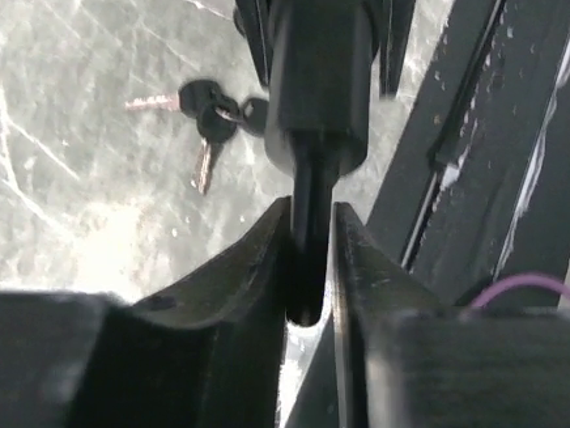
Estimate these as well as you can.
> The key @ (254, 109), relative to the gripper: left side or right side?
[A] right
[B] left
[B] left
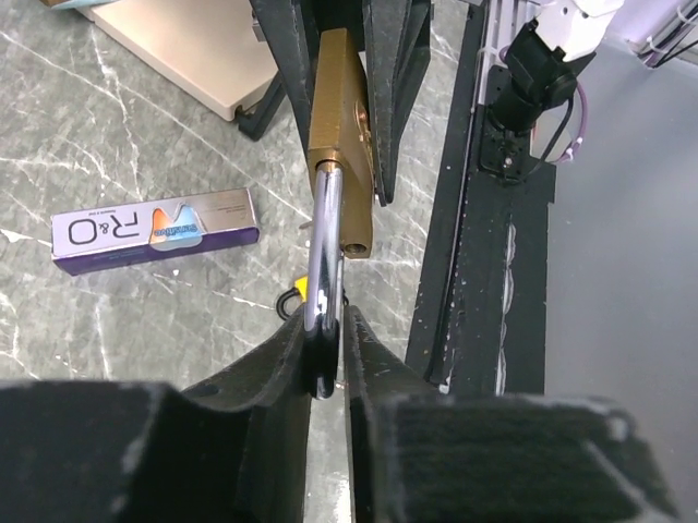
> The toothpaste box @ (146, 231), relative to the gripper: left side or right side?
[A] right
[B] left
[B] left
